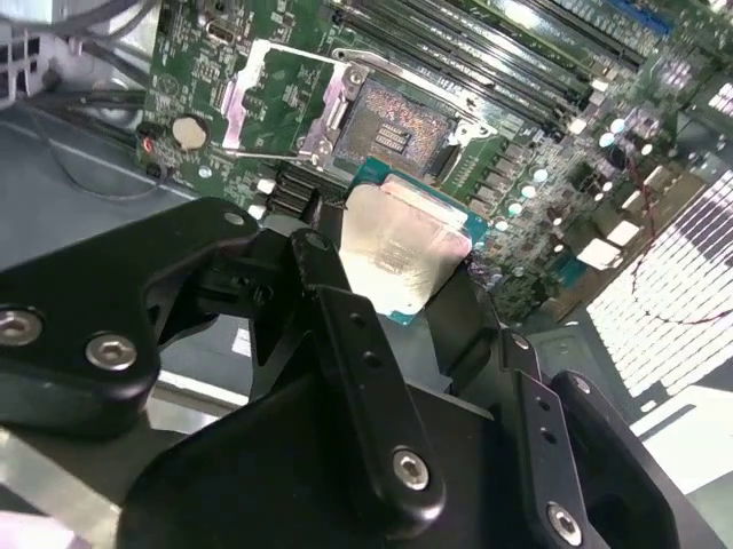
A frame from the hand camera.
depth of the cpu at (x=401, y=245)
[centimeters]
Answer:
It's about 14.5 cm away.
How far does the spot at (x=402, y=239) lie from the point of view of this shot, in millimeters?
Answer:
Approximately 143 mm.
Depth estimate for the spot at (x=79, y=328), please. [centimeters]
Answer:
It's about 6.0 cm away.
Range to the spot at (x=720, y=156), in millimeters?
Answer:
The spot at (x=720, y=156) sits about 246 mm away.
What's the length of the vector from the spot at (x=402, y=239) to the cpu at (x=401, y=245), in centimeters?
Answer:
The distance is about 0.2 cm.
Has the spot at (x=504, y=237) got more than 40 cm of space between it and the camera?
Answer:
no
